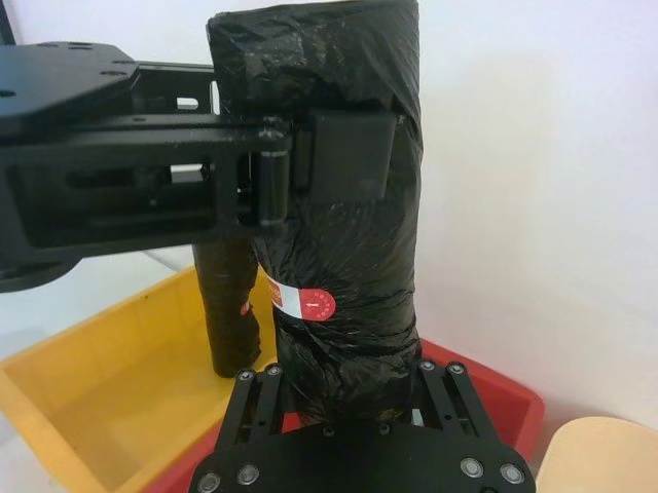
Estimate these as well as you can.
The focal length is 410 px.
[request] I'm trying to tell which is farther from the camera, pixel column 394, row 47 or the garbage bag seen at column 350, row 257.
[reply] garbage bag seen at column 350, row 257
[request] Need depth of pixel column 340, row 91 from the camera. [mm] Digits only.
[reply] 74
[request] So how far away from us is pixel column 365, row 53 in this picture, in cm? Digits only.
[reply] 7.2
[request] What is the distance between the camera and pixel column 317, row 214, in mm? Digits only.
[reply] 87
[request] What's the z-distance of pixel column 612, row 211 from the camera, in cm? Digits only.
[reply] 24.5
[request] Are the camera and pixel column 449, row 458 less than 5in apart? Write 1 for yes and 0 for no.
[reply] 1
